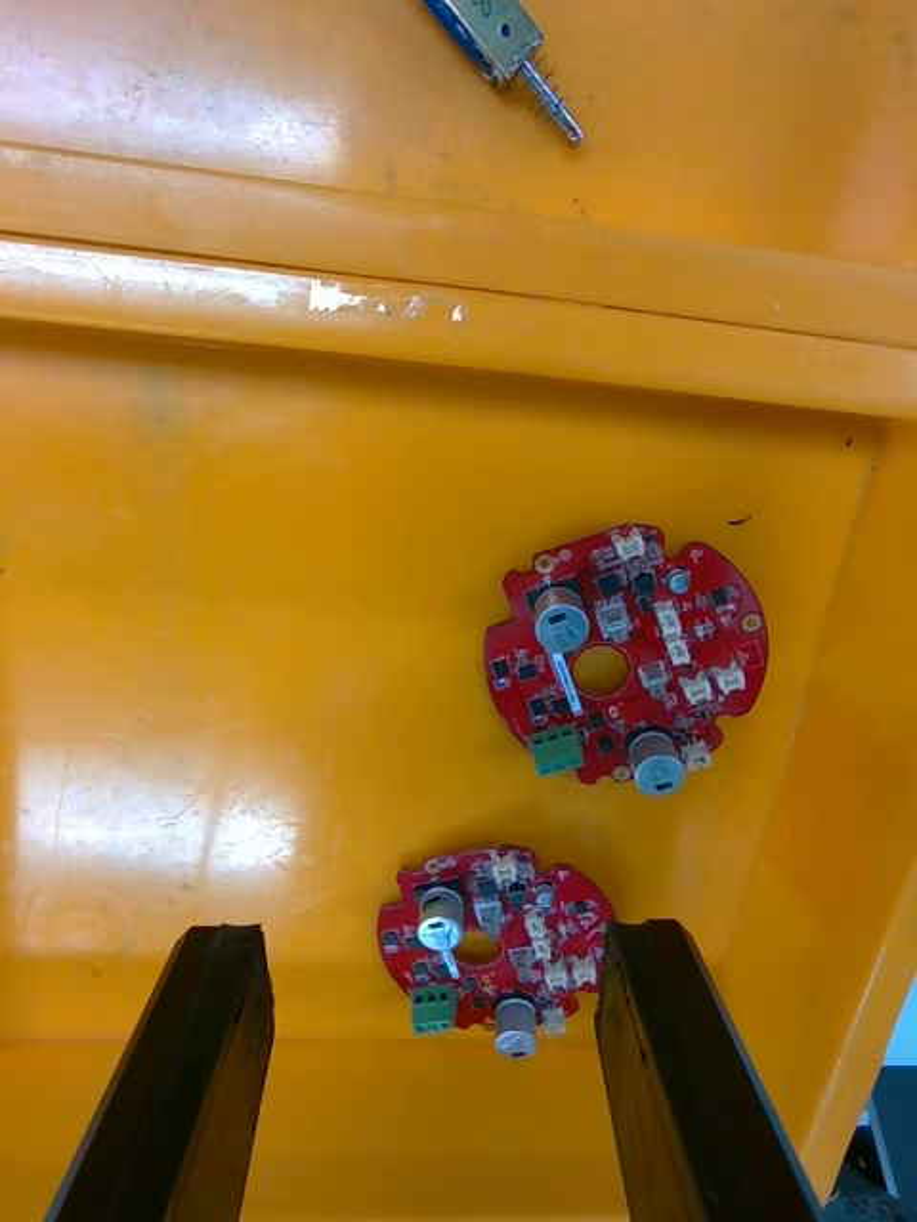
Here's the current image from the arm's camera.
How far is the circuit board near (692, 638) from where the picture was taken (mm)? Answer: Around 241 millimeters
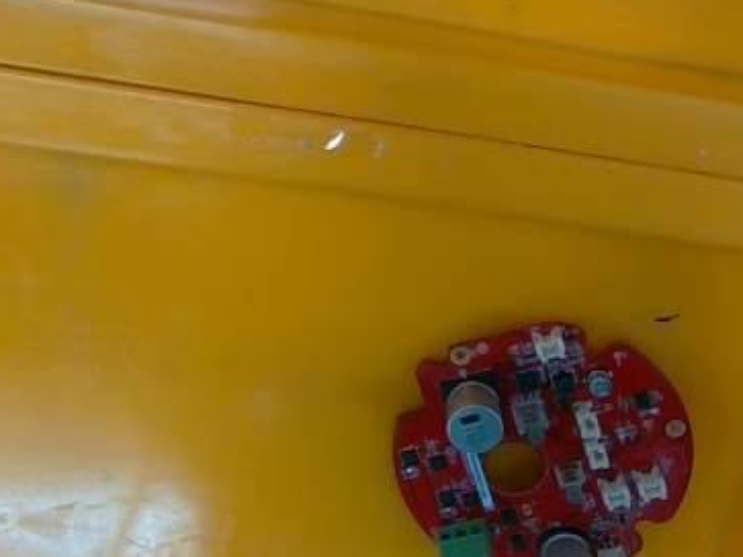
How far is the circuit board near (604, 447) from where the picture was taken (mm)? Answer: Around 243 millimeters
